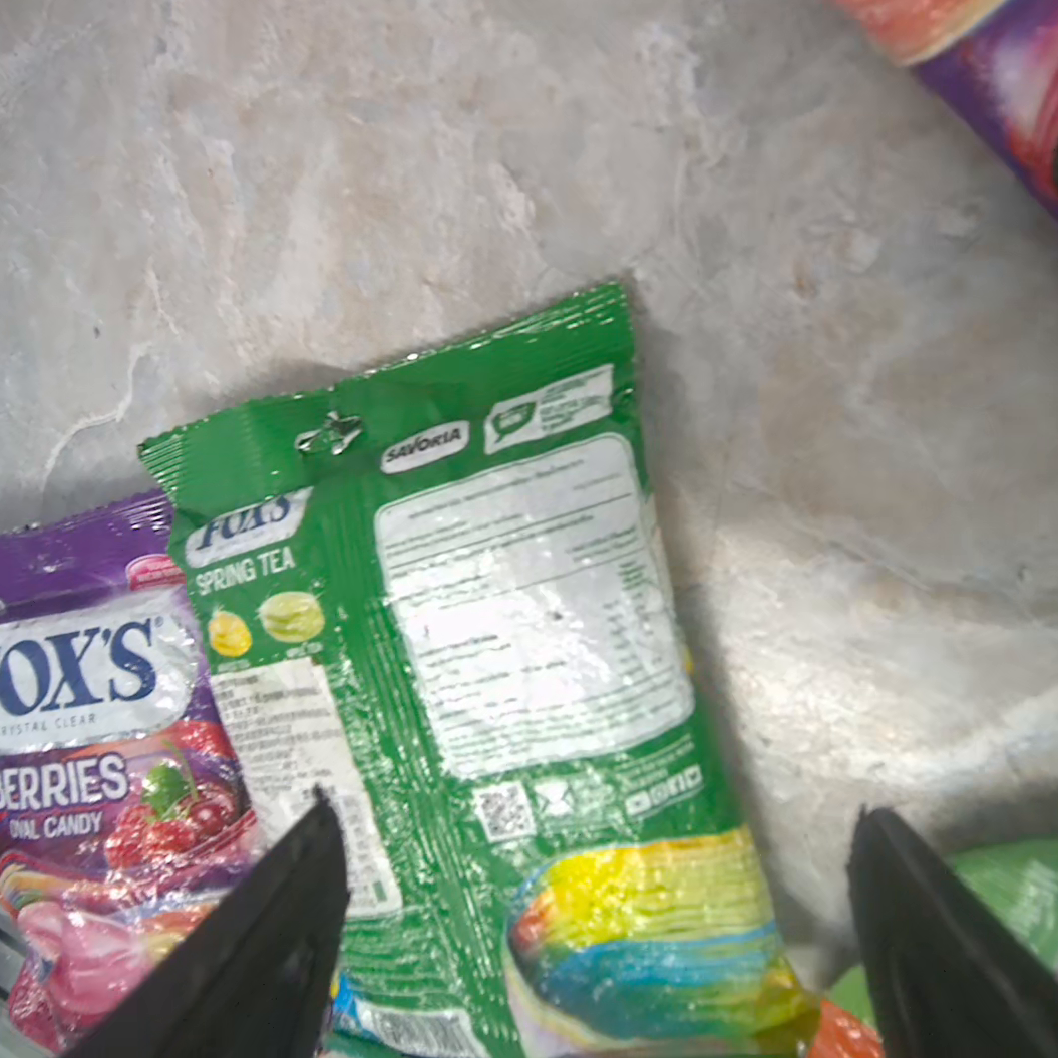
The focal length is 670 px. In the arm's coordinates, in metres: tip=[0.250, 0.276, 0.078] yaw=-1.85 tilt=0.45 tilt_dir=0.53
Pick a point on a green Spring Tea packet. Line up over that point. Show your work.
Green Spring Tea packet: pixel (500, 610)
Where the gripper would land: (667, 689)
Offset right in the picture ≈ -0.035 m
Offset up in the picture ≈ 0.013 m
Picture right, in the arm's axes = (cos(yaw), sin(yaw)) = (cos(-1.85), sin(-1.85)) = (-0.276, -0.961)
Picture up, in the arm's axes = (-sin(yaw), cos(yaw)) = (0.961, -0.276)
Move = offset right * picture right + offset up * picture up = -0.035 * (-0.276, -0.961) + 0.013 * (0.961, -0.276) = (0.022, 0.030) m
Target = tip + move = (0.250, 0.276) + (0.022, 0.030) = (0.272, 0.306) m
Length of the move = sqrt(0.022^2 + 0.030^2) = 0.037 m
Lined up to begin with (within 0.02 m)? 0.037 >= 0.02, so no
